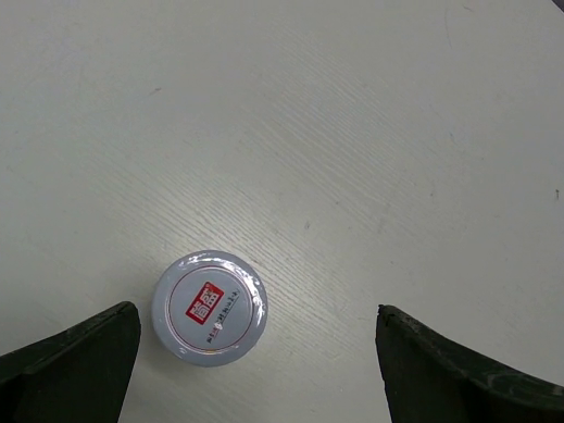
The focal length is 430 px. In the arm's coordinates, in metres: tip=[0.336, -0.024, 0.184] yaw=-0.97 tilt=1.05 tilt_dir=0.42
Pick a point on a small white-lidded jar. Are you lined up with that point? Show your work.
Small white-lidded jar: at (210, 298)
Where the gripper would land if lowered vertically: (217, 316)
Gap right in the picture ≈ -0.004 m
Gap up in the picture ≈ 0.009 m
Picture right, in the arm's axes = (cos(yaw), sin(yaw)) = (cos(-0.97), sin(-0.97)) = (0.565, -0.825)
Picture up, in the arm's axes = (-sin(yaw), cos(yaw)) = (0.825, 0.565)
Move = gap right × picture right + gap up × picture up = -0.004 × (0.565, -0.825) + 0.009 × (0.825, 0.565) = (0.005, 0.008) m
New position = tip + move = (0.336, -0.024) + (0.005, 0.008) = (0.341, -0.016) m
Distance to move = √(0.005² + 0.008²) = 0.009 m
Lined up (within 0.02 m)? 0.009 < 0.02, so yes
